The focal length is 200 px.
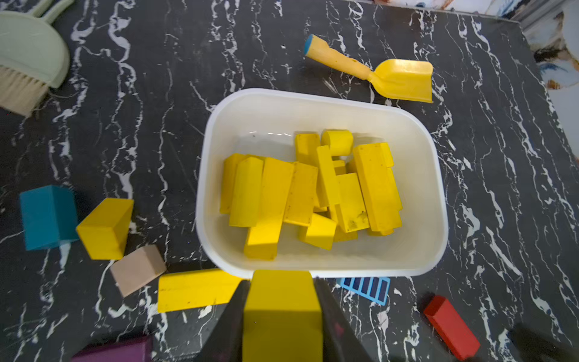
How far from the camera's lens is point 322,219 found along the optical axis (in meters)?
0.215

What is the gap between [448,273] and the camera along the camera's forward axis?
264 mm

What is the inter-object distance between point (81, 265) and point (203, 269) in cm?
11.6

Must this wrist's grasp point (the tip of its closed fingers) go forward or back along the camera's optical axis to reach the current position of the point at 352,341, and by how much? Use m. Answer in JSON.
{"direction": "back", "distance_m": 0.033}

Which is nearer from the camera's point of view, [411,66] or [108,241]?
[108,241]

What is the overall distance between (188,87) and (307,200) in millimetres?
201

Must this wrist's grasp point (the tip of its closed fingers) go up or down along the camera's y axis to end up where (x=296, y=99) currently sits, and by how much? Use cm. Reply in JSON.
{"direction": "up", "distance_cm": 12.4}

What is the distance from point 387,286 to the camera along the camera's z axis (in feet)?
0.763

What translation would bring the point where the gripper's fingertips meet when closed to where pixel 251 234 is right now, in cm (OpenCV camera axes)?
(-3.0, 0.0, 9.3)

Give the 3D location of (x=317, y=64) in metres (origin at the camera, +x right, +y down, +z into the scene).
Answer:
(0.051, -0.154, 0.299)

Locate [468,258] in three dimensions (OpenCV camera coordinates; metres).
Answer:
(0.251, 0.105, 0.274)

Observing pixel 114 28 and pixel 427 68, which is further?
pixel 427 68

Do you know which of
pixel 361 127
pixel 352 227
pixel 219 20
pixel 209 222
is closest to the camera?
pixel 209 222

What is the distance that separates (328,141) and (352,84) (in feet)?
0.388

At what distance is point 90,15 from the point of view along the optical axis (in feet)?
0.838

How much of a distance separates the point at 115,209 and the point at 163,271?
76 mm

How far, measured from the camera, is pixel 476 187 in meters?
0.301

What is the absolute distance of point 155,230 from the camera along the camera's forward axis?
0.218 m

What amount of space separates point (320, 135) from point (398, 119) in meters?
0.089

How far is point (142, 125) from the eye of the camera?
0.238m

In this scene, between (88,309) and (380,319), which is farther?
(380,319)

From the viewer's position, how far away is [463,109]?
1.080ft

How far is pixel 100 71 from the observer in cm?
24.3

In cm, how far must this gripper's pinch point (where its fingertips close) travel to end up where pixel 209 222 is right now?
10.5

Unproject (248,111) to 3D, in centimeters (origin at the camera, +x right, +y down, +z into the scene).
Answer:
(-3.7, -6.5, 21.8)

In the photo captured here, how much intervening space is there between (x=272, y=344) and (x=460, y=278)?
31.4 cm

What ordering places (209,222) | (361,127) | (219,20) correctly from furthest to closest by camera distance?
(219,20) > (361,127) > (209,222)
